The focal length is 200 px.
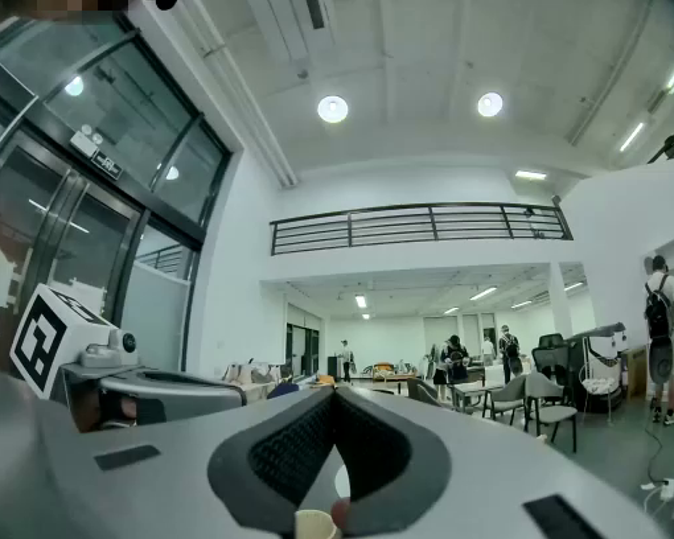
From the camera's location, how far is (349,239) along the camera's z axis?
12.432ft

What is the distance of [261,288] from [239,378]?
1.954 m

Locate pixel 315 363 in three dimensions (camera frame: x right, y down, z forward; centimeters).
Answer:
(-75.3, 327.6, 647.9)

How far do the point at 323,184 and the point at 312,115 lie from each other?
151.1 centimetres

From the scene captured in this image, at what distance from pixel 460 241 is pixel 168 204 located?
448.4 centimetres

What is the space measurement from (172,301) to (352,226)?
327.0 centimetres

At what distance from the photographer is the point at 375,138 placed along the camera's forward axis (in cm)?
405.4

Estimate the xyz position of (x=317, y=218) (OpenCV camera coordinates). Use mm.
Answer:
(-395, -1063, 4131)

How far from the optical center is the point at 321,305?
668.7 cm

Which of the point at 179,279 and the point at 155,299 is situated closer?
the point at 155,299

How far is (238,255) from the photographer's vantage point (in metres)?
3.165

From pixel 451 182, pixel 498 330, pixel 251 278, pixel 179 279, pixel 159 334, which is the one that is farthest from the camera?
pixel 498 330

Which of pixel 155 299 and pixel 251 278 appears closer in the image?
pixel 155 299

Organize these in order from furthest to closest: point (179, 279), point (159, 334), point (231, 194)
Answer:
point (231, 194) → point (179, 279) → point (159, 334)

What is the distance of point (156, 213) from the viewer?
6.272 ft

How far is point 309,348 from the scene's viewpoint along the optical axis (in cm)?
640.9

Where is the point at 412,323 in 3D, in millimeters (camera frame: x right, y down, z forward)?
(2597, 1796, 6445)

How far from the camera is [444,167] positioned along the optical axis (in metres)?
4.147

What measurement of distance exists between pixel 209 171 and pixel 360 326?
6.133 metres

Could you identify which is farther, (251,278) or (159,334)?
(251,278)

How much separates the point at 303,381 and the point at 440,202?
6.240 m

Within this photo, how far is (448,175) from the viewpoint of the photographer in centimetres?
404.1

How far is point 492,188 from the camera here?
3730 millimetres
